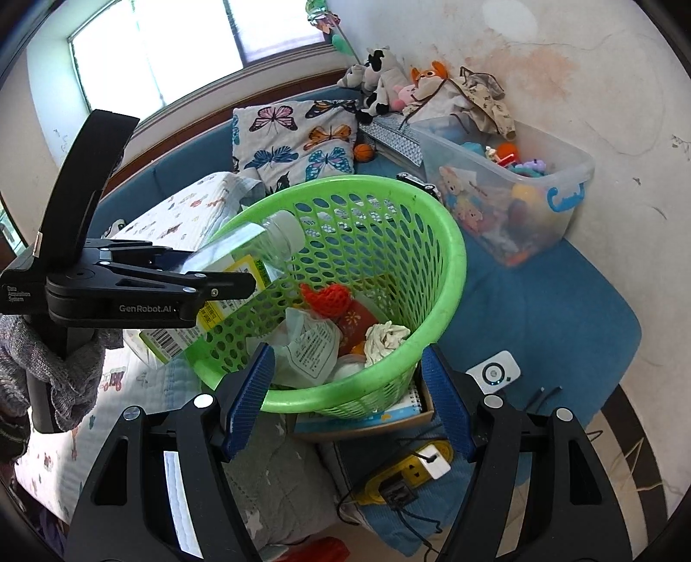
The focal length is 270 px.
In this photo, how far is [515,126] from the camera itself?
55.7 centimetres

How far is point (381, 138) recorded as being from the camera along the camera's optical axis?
1016 mm

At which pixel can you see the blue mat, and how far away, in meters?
(539,312), 0.442 meters

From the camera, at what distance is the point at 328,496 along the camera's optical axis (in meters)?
0.316

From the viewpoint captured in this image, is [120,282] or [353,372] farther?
[353,372]

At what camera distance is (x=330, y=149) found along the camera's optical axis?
1.046m

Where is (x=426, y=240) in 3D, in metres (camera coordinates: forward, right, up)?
(0.261, 0.080, 0.039)

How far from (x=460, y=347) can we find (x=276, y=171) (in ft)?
3.211

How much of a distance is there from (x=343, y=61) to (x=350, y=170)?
1262 mm

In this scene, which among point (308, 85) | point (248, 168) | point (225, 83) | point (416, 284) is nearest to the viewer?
point (416, 284)

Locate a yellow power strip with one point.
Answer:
[406,475]

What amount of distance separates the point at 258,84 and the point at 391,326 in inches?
77.71

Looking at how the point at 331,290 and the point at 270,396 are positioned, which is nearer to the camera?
the point at 270,396

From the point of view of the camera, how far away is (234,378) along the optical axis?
0.087m

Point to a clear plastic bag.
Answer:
(310,345)

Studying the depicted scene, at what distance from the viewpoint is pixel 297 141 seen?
1.046m

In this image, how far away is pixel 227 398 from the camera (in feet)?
0.248

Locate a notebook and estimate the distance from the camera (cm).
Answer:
(375, 419), 33.6 cm

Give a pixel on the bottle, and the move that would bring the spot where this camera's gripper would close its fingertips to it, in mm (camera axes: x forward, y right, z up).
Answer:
(254, 247), offset (51, -68, 59)

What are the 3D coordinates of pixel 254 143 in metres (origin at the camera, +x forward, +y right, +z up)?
(1.035, -0.418, 0.606)

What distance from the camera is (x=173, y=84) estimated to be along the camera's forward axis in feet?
4.156

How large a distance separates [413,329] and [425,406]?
115mm

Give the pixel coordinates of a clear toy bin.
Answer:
[517,190]
